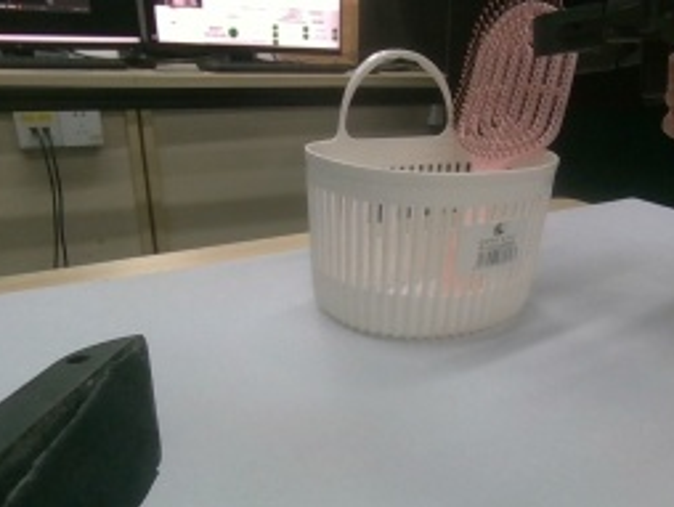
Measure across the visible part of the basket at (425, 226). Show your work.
Actual size ≈ 14.0 cm
Edge pixels: (308, 176), (542, 223)
Apparent size = sqrt((542 - 308)^2 + (223 - 176)^2) = 239 px
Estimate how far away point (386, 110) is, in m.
1.619
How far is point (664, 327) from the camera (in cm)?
37.3
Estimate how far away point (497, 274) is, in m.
0.335
